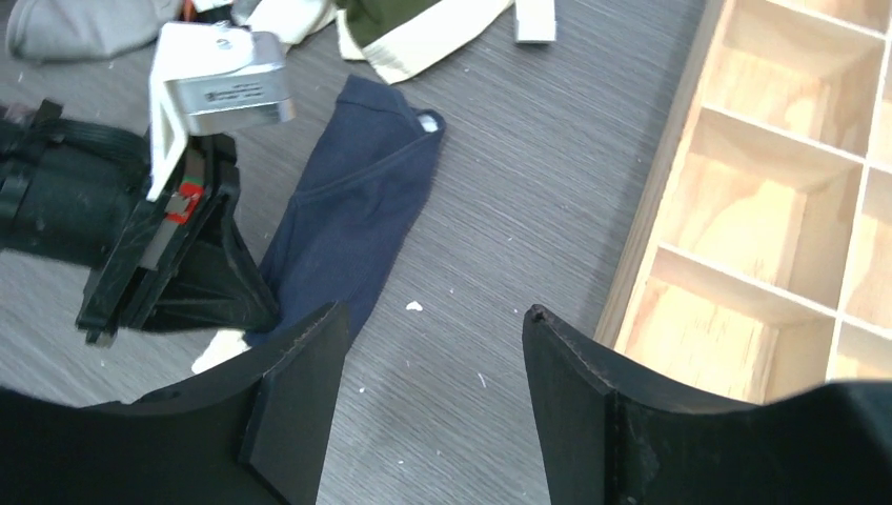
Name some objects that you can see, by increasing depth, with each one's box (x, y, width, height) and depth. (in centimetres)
navy blue folded cloth: [245, 76, 201, 270]; 30.1 cm
wooden compartment box: [595, 0, 297, 404]; 31.2 cm

